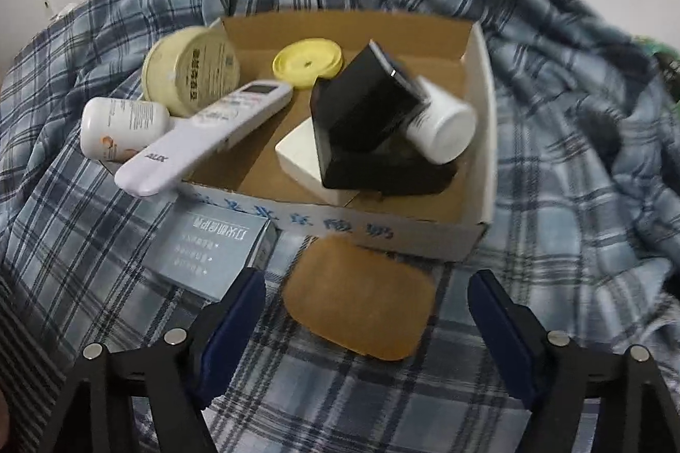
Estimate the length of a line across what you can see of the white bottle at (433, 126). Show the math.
Real size ≈ 3.1 cm
Edges: (419, 151), (452, 95)
Size in pixels = √((452 - 419)² + (151 - 95)²) = 65 px
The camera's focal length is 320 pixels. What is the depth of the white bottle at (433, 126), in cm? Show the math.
Depth = focal length × real size / size in pixels = 320 × 3.1 / 65 = 15.3 cm
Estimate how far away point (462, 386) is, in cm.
11.5
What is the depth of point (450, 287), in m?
0.144
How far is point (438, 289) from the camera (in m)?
0.144
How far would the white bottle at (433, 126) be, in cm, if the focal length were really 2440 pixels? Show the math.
Depth = focal length × real size / size in pixels = 2440 × 3.1 / 65 = 116.4 cm
